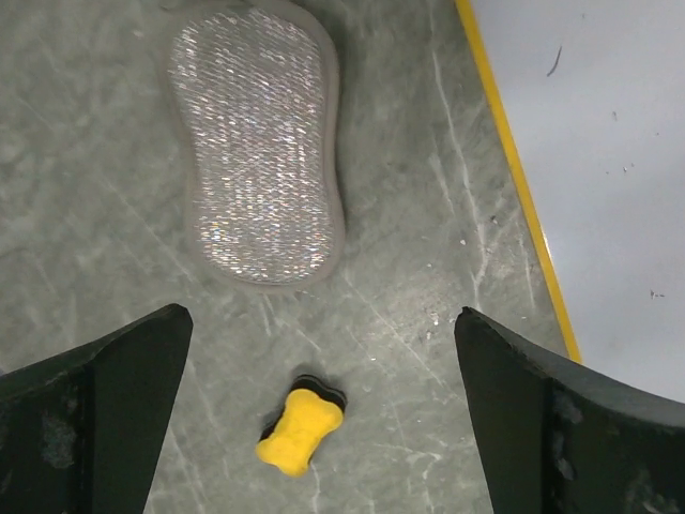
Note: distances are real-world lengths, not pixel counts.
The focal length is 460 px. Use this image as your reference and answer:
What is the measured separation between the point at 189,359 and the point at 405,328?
15.1 centimetres

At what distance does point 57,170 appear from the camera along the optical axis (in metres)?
0.285

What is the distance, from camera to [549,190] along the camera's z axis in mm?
239

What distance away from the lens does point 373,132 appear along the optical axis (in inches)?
9.63

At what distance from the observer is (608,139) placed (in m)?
0.227

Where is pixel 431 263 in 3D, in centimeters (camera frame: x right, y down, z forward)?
(5.1, 0.4, 26.4)

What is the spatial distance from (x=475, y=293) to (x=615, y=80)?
4.98 inches

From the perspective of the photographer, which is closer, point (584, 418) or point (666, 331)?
point (584, 418)

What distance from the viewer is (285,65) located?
22.4 centimetres

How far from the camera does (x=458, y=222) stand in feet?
0.832

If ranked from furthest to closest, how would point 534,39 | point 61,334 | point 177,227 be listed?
point 61,334 → point 177,227 → point 534,39

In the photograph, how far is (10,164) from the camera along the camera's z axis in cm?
28.9

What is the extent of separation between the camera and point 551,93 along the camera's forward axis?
0.735ft

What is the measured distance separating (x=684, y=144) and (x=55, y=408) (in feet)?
0.885

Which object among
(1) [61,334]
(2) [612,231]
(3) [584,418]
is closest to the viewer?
(3) [584,418]

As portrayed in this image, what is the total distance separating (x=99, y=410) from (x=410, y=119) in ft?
0.648

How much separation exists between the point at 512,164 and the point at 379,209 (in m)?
0.073

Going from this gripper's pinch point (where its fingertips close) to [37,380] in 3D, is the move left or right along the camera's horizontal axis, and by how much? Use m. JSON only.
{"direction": "left", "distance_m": 0.049}

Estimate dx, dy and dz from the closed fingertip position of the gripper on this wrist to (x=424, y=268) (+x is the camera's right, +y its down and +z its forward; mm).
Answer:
(54, -12, 117)

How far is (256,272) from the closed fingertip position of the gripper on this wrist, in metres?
0.124

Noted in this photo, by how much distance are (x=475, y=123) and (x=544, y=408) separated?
17.9 centimetres

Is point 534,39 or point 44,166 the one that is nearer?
point 534,39

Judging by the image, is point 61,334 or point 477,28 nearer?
point 477,28

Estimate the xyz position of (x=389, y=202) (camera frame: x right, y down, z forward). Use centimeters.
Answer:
(2.6, -3.0, 25.6)

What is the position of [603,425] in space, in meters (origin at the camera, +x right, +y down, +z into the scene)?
(0.038, 0.025, 0.067)

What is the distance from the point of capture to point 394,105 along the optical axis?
0.238m

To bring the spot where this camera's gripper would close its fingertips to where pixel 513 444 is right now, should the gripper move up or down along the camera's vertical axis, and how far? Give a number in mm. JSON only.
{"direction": "down", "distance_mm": 23}
